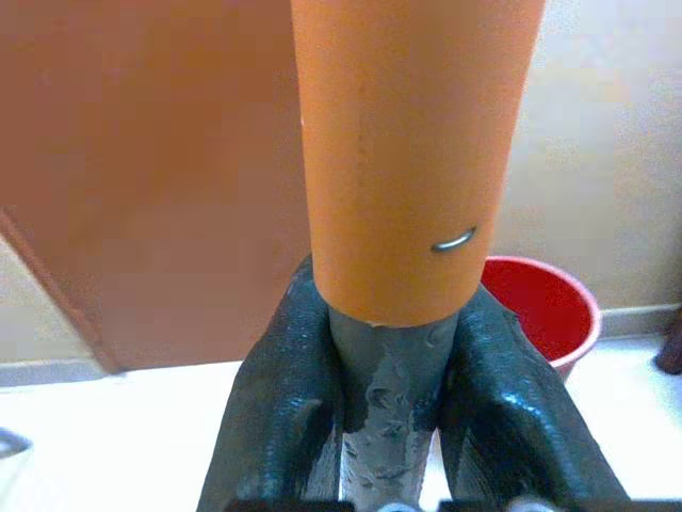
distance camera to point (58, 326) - 947 mm.
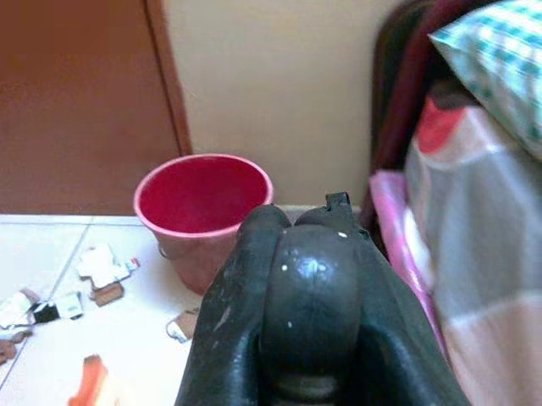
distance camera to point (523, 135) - 379 mm.
